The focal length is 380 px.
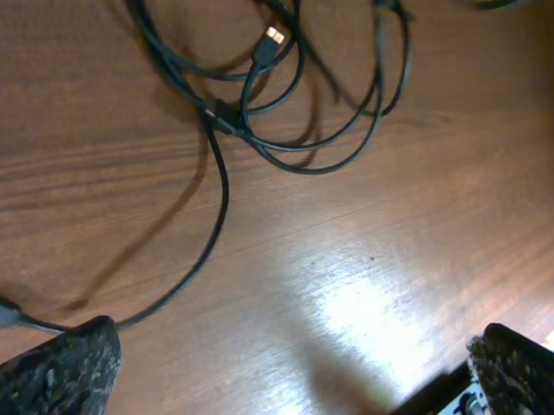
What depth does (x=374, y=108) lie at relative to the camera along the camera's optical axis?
1.340 feet

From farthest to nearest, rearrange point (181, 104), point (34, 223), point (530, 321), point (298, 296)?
point (530, 321), point (298, 296), point (181, 104), point (34, 223)

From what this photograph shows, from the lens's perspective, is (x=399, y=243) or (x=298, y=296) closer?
(x=298, y=296)

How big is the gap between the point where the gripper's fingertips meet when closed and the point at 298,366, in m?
0.287

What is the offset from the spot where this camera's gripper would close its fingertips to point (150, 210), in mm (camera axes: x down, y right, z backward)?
(-32, -104, -203)

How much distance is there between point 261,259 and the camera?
1.119 feet

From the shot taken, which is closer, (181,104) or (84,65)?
(84,65)

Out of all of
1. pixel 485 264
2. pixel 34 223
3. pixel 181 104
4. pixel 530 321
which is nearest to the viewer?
pixel 34 223

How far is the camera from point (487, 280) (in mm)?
503

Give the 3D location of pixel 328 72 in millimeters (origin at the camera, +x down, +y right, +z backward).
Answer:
(-139, 53, -380)

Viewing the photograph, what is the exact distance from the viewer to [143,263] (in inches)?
11.60

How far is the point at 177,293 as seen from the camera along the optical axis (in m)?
0.306

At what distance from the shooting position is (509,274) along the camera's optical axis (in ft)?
1.740

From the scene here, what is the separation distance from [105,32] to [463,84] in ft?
1.403

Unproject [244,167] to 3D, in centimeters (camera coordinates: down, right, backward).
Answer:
(-3.5, -2.8, -33.5)

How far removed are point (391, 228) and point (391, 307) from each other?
8.9cm

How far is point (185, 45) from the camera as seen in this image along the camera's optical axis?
31.3 cm

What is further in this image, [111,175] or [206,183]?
[206,183]

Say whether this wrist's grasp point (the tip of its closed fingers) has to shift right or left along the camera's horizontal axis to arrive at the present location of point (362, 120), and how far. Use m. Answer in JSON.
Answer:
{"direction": "right", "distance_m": 0.087}

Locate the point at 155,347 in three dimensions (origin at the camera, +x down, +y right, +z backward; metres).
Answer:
(0.109, -0.094, -0.297)

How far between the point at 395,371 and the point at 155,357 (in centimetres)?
26.8

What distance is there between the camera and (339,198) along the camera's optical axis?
15.09 inches

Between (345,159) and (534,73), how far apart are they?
0.431 meters

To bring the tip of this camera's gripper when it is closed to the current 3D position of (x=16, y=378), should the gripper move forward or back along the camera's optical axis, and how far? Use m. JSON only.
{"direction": "back", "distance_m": 0.029}

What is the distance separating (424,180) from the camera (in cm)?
44.4

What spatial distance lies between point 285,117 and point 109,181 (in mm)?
164

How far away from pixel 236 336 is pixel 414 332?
0.228 metres
